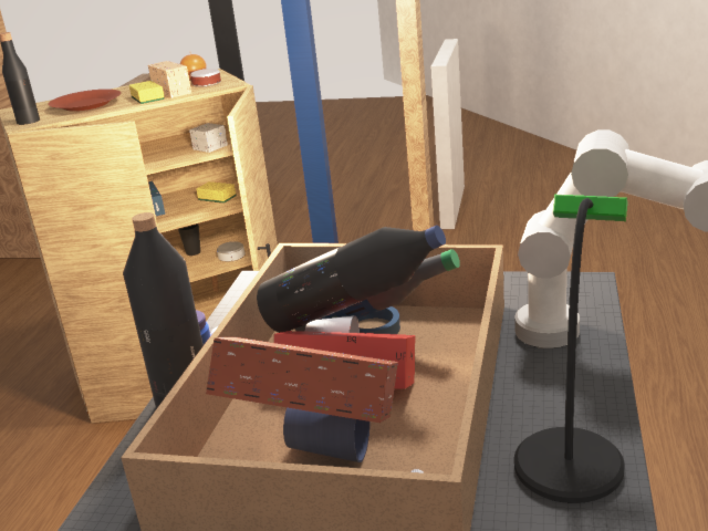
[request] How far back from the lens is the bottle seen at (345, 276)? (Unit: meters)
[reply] 1.206 m
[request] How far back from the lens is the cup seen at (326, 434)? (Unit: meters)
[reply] 1.077 m
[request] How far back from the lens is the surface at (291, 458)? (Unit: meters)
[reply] 1.134 m
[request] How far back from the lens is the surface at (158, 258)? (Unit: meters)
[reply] 1.153 m
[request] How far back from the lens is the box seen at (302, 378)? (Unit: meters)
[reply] 1.026 m
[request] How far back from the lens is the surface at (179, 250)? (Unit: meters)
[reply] 2.721 m
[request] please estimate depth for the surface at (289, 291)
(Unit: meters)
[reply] 1.259 m
